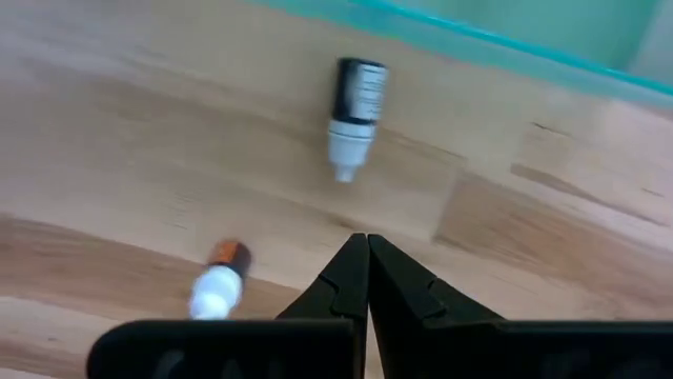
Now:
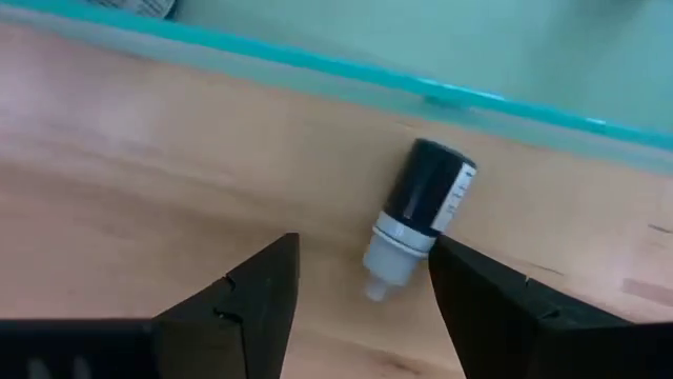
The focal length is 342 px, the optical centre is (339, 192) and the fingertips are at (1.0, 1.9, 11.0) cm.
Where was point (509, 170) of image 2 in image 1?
[422, 74]
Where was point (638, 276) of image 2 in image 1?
[524, 162]
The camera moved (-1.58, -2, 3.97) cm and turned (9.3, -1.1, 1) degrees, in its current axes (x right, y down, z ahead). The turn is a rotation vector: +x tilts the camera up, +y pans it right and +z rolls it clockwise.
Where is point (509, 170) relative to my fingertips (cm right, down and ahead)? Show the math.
In image 1: (422, 74)
Lens distortion: small
With the camera's turn undone = (422, 74) rotated by (-9.3, 1.1, -1) degrees = (424, 132)
Parallax in x = 424 - 509 = -85 px
Pixels from centre = 424 - 339 = 85 px
Depth = (focal length * move right - pixels from centre * move ahead) / parallax = (342 * (-1.58) - 85 * 3.97) / (-85) = (-540.36 - 337.45) / (-85) = -877.81 / (-85) = 10.3 cm
Right of the camera = (x - centre x) * depth / focal length = (509 - 339) * 10.3 / 342 = 5.1 cm
Down from the camera = (y - centre y) * depth / focal length = (170 - 192) * 10.3 / 342 = -0.7 cm
From the fingertips = (right, down, depth) - fingertips = (5.1, -0.7, 10.3) - (1.0, 1.9, 11.0) = (4.1, -2.6, -0.7) cm
Is that point where the fingertips would close? no
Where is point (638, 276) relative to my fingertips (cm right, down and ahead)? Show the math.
In image 1: (524, 162)
Lens distortion: small
With the camera's turn undone = (524, 162) rotated by (-9.3, 1.1, -1) degrees = (532, 214)
Parallax in x = 532 - 638 = -106 px
Pixels from centre = 532 - 339 = 193 px
Depth = (focal length * move right - pixels from centre * move ahead) / parallax = (342 * (-1.58) - 193 * 3.97) / (-106) = (-540.36 - 766.21) / (-106) = -1306.57 / (-106) = 12.3 cm
Right of the camera ~ 10.9 cm
Down from the camera ~ 3.1 cm
From the fingertips = (right, down, depth) - fingertips = (10.9, 3.1, 12.3) - (1.0, 1.9, 11.0) = (9.9, 1.2, 1.3) cm
Is that point where the fingertips would close? no
